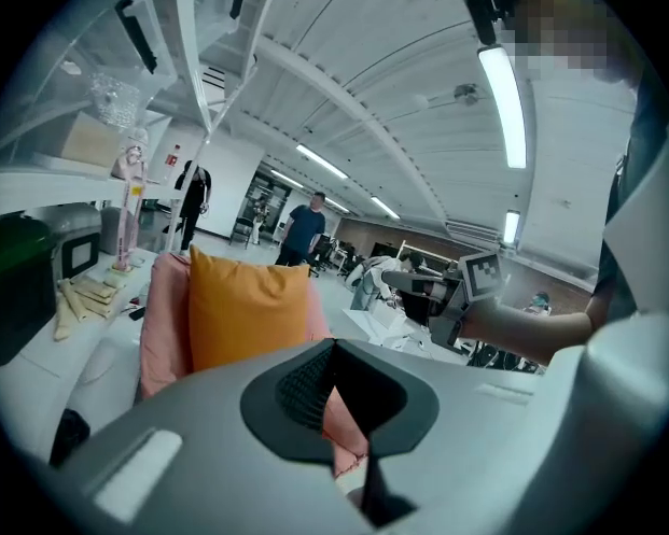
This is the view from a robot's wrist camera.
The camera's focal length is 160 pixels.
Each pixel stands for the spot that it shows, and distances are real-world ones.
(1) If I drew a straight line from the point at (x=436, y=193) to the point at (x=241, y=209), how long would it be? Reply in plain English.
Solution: The direct distance between the point at (x=436, y=193) and the point at (x=241, y=209) works out to 5.01 m.
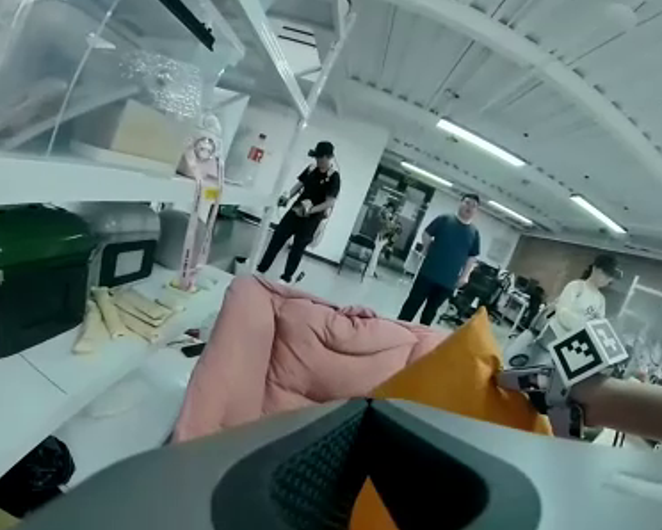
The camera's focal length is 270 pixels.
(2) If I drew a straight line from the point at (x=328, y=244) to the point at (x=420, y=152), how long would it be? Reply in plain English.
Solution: The direct distance between the point at (x=328, y=244) and the point at (x=420, y=152) works out to 2.48 m.
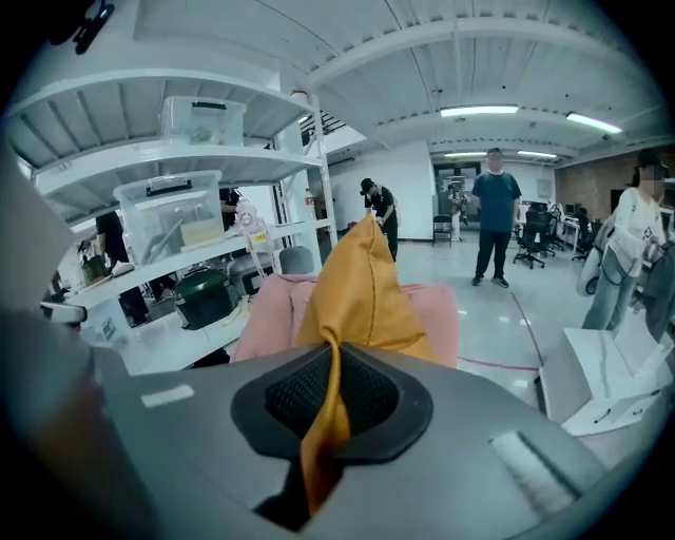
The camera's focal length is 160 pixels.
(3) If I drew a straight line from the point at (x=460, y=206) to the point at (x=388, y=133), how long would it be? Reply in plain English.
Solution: The direct distance between the point at (x=460, y=206) and the point at (x=388, y=133) works out to 2.54 m.
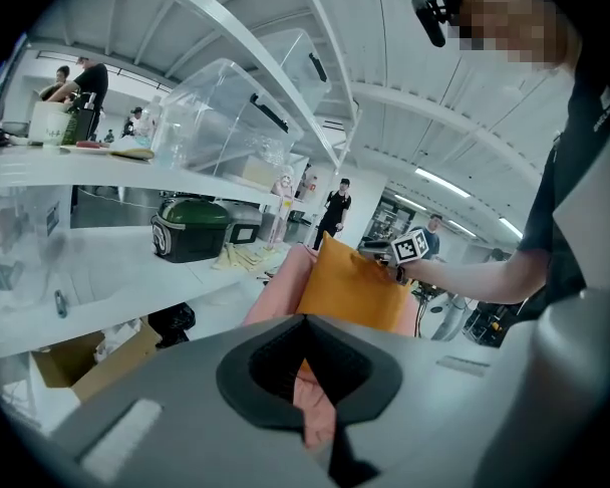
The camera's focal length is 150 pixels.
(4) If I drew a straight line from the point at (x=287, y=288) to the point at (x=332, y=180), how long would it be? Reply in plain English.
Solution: The direct distance between the point at (x=287, y=288) and the point at (x=332, y=180) works out to 1.02 m.
